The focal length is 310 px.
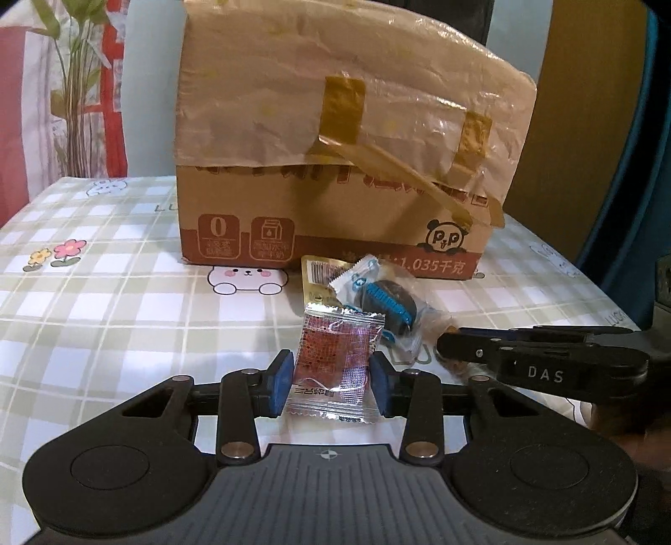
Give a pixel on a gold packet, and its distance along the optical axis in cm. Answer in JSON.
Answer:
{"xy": [318, 275], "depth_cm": 25.0}

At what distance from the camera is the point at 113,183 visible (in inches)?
15.40

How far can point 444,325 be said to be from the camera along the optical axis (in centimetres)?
22.8

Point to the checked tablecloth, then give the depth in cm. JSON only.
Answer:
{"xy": [105, 315], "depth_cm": 19.6}

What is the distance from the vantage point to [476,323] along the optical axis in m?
0.261

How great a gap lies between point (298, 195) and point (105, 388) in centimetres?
19.4

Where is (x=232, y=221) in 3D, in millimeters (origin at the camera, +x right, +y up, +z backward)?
(-77, 49, -240)

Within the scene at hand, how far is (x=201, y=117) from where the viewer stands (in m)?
0.185

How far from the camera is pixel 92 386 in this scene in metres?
0.148

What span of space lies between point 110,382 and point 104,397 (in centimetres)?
1.2

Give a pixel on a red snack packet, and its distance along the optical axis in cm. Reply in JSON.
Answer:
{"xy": [335, 352], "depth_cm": 14.8}

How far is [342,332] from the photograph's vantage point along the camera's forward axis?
0.149 meters

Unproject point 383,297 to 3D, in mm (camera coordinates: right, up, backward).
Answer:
(39, -10, -227)

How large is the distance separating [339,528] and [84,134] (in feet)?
2.542

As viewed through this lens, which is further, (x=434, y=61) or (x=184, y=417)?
(x=434, y=61)

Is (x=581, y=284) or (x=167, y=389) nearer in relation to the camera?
(x=167, y=389)

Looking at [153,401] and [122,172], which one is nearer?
[153,401]

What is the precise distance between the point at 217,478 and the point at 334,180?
0.707 feet

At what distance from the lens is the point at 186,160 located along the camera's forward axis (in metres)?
0.203

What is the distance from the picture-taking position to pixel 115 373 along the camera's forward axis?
16.1 cm
